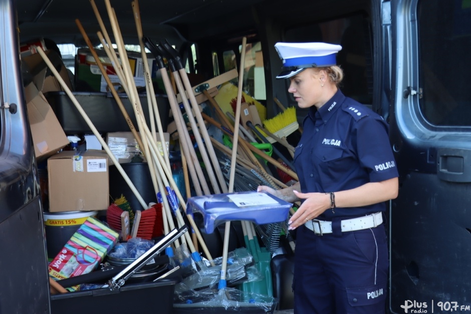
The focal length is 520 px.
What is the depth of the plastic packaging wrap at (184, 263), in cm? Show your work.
Edge pixels: (176, 247), (191, 274)
Real size ≈ 18.1 cm
Apparent size = √((191 − 176)² + (274 − 247)²) = 31 px
Distance = focal length × real size ÷ apparent size = 520 × 18.1 ÷ 31 = 303.6 cm
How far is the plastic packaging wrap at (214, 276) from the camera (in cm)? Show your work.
Edge pixels: (181, 283), (245, 270)
Real size ≈ 37.7 cm
Apparent size = √((245 − 181)² + (283 − 270)²) = 65 px
Distance = focal length × real size ÷ apparent size = 520 × 37.7 ÷ 65 = 301.6 cm
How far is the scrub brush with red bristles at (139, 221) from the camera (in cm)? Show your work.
Edge pixels: (151, 206), (145, 239)
Real size ≈ 20.3 cm
Apparent size = √((151 − 145)² + (239 − 206)²) = 34 px
Distance = focal length × real size ÷ apparent size = 520 × 20.3 ÷ 34 = 310.5 cm
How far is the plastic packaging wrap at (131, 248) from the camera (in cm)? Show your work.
Edge pixels: (109, 255), (153, 241)
Real size ≈ 26.2 cm
Apparent size = √((153 − 109)² + (255 − 241)²) = 46 px
Distance = focal length × real size ÷ apparent size = 520 × 26.2 ÷ 46 = 296.2 cm
